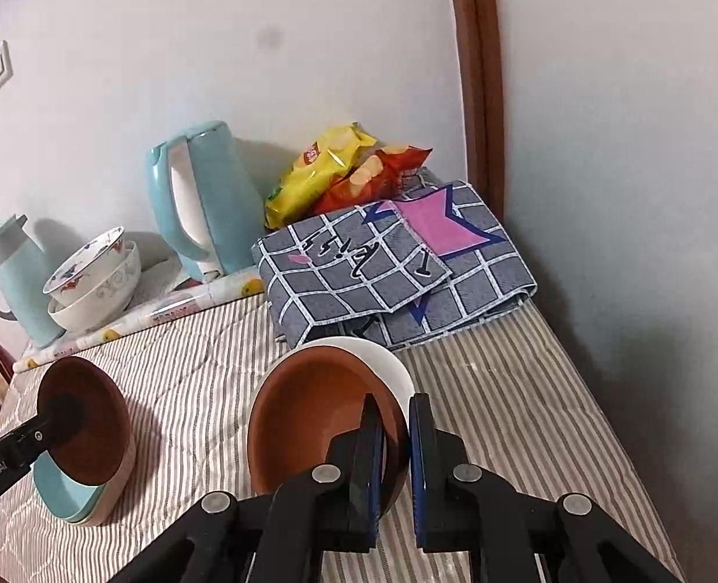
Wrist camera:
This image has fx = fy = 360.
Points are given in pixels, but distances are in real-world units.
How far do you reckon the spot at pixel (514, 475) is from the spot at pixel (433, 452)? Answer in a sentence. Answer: The 3D distance between the spot at pixel (514, 475) and the spot at pixel (433, 452) comes to 7.4in.
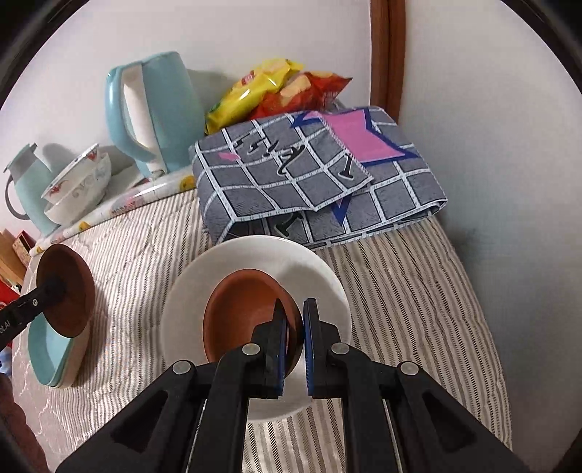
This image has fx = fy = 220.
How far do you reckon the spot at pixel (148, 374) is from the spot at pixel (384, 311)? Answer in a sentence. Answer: The 3D distance between the spot at pixel (148, 374) and the spot at pixel (384, 311) comes to 8.9in.
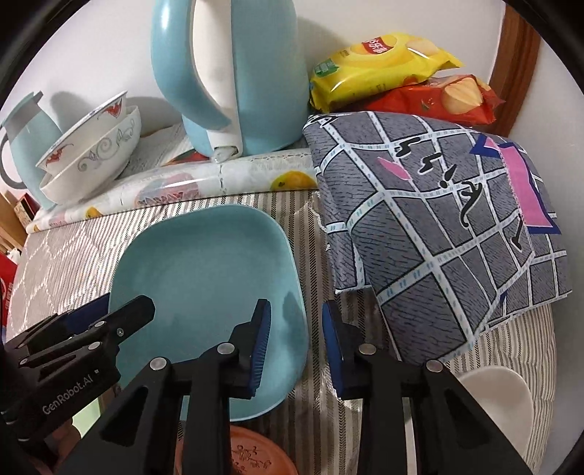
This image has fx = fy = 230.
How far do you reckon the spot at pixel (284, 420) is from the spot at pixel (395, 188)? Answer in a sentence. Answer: The 3D distance between the spot at pixel (284, 420) and the spot at pixel (395, 188) comes to 6.1in.
